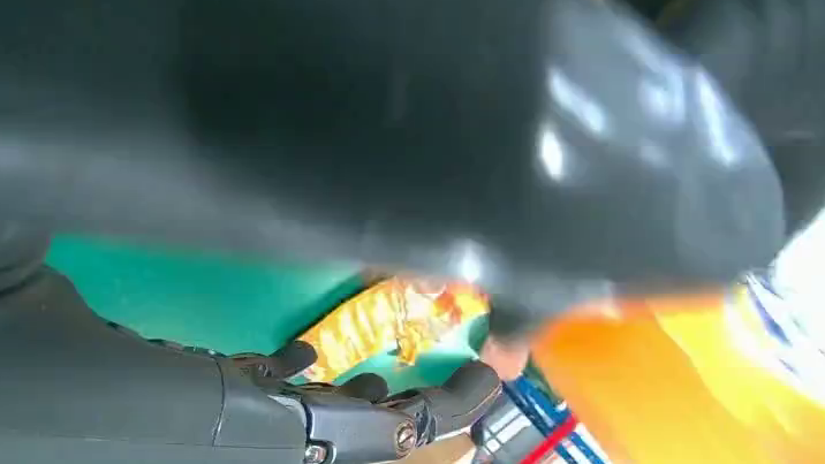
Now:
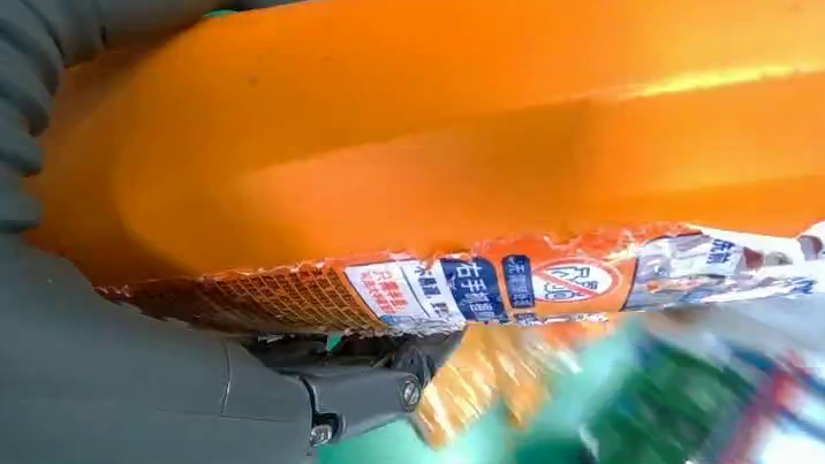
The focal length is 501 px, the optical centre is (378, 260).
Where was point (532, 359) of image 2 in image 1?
[427, 317]
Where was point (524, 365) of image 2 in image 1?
[418, 321]
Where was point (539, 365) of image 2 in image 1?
[435, 320]
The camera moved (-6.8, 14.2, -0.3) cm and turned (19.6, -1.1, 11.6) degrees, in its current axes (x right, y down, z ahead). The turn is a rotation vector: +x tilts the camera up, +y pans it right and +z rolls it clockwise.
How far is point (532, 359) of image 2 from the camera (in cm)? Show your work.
Same point in image 1: (427, 317)
Lens distortion: small
Corrected for the turn = (427, 317) rotated by (-19.6, 1.1, -11.6) degrees = (472, 490)
Shift in y = 490 - 359 = 131 px
Pixels from centre = 490 - 260 = 230 px
Depth = (focal length * move down - pixels from centre * move ahead) / shift = (501 * 14.2 - 230 * (-0.3)) / 131 = (7114.2 - (-69)) / 131 = 7183.2 / 131 = 54.8 cm
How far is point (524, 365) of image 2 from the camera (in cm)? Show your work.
Same point in image 1: (418, 321)
Lens distortion: small
Corrected for the turn = (418, 321) rotated by (-19.6, 1.1, -11.6) degrees = (464, 497)
Shift in y = 497 - 365 = 132 px
Pixels from centre = 497 - 260 = 237 px
Depth = (focal length * move down - pixels from centre * move ahead) / shift = (501 * 14.2 - 237 * (-0.3)) / 132 = (7114.2 - (-71.1)) / 132 = 7185.3 / 132 = 54.4 cm
